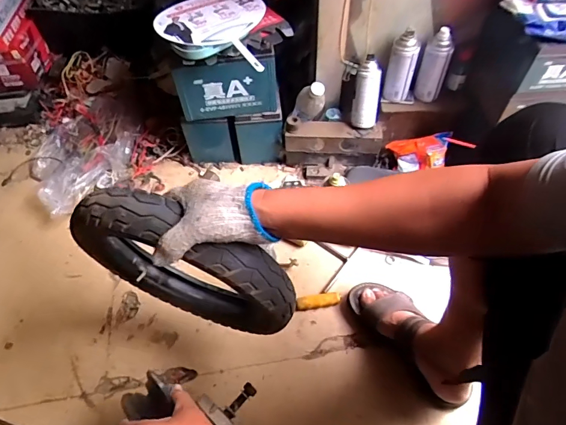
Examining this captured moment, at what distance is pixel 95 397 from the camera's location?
0.779 metres

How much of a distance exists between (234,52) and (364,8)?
30.0cm

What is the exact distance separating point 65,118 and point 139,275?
757 millimetres

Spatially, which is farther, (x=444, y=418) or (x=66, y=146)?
(x=66, y=146)

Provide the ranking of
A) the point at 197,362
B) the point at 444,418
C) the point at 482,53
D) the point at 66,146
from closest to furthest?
the point at 444,418, the point at 197,362, the point at 482,53, the point at 66,146

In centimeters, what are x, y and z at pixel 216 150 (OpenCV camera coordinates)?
(-18.5, -17.0, 110.0)

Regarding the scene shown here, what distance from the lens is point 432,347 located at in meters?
0.654

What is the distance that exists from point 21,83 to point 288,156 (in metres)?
0.807

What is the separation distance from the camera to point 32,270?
95.4 cm

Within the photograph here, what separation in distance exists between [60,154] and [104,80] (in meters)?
0.291

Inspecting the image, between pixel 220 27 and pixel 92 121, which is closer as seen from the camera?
pixel 220 27

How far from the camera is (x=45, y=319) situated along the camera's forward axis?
879mm

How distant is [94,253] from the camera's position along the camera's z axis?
0.648 meters

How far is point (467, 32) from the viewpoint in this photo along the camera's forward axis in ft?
3.022

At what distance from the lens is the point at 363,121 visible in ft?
3.273

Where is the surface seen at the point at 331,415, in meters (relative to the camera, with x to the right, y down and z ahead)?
(0.092, 0.386, 0.758)

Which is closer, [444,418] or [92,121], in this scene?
[444,418]

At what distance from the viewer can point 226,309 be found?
71.1 centimetres

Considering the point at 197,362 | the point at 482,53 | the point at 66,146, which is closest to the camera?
the point at 197,362

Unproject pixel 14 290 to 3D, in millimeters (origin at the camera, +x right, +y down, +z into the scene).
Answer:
(-623, 180, 923)

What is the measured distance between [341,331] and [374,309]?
89mm

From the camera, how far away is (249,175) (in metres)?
1.105

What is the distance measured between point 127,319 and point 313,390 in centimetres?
42.5
